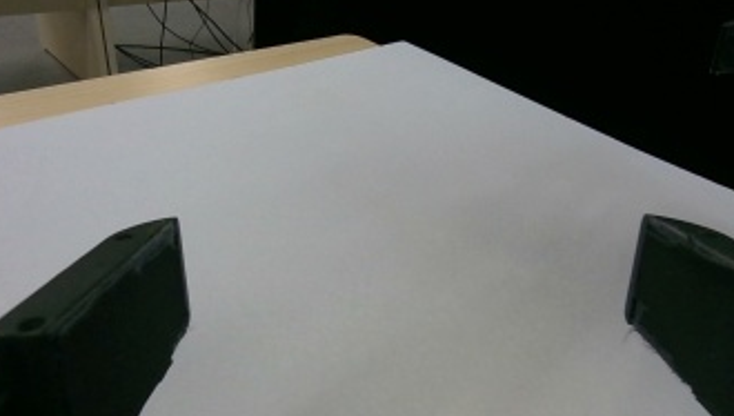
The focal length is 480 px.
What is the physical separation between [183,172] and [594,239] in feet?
1.05

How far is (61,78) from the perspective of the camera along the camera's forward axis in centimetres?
179.4

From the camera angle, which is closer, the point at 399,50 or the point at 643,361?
the point at 643,361

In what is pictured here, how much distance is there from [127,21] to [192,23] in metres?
0.27

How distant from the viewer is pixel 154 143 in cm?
37.9

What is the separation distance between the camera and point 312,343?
257 mm

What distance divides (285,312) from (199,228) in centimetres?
8.8

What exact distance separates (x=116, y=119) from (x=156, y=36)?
2021mm

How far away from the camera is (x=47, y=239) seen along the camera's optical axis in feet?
0.93

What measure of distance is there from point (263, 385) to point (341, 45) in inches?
21.53

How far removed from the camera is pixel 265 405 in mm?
225

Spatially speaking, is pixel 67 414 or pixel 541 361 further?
pixel 541 361

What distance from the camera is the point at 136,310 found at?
0.07 metres

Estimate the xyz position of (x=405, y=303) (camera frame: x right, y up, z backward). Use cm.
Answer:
(2.3, -5.7, -29.1)

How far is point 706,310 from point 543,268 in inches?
11.15

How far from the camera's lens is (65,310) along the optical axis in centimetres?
6.1

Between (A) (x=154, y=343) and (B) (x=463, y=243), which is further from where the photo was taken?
(B) (x=463, y=243)

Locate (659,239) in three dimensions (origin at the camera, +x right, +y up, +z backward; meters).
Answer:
(0.047, -0.005, -0.077)

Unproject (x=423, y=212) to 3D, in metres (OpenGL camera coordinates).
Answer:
(0.043, -0.003, -0.369)

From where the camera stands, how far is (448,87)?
0.57m

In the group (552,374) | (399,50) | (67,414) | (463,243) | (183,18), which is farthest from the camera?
(183,18)

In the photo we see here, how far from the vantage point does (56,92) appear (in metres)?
0.46

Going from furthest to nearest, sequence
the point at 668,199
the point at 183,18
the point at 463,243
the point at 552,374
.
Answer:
the point at 183,18, the point at 668,199, the point at 463,243, the point at 552,374
